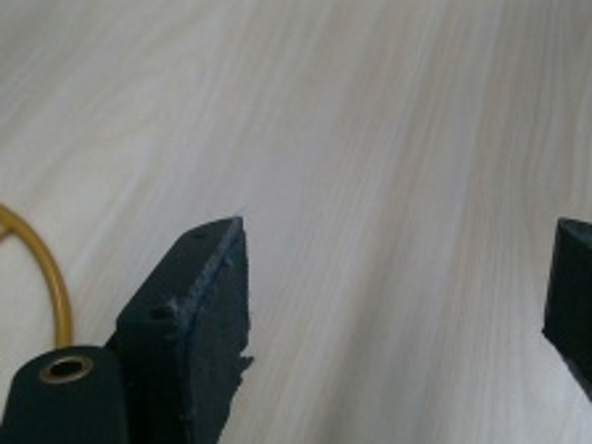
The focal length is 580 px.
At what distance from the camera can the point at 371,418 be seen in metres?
0.170

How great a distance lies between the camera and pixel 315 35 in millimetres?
270

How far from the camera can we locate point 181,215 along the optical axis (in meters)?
0.213

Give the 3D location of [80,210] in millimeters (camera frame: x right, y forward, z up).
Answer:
(-77, 216, 4)

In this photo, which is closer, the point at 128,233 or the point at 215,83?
the point at 128,233

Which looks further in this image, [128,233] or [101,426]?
[128,233]

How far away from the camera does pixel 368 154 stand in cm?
22.8

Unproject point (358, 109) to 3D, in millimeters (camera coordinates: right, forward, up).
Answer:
(27, 242, 48)

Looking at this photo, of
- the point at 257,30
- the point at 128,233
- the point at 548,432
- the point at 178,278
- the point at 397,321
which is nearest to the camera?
the point at 178,278

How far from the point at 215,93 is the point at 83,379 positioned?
7.67 inches

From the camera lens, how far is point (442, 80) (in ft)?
0.824

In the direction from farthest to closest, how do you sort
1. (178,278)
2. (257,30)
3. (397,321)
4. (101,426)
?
(257,30), (397,321), (178,278), (101,426)

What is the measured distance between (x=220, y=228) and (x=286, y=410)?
0.299 ft

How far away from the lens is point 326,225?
0.209m

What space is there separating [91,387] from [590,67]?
263mm

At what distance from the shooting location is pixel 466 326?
18.6 cm

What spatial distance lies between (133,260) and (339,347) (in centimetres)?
7.7

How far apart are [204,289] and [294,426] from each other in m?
0.102

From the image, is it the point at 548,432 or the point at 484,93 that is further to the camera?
the point at 484,93

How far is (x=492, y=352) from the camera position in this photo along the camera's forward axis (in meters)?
0.180

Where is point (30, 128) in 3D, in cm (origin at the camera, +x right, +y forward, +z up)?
(-10.5, 23.9, 3.7)

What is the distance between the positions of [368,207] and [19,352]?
12.5 cm

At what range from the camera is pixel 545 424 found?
0.167 metres
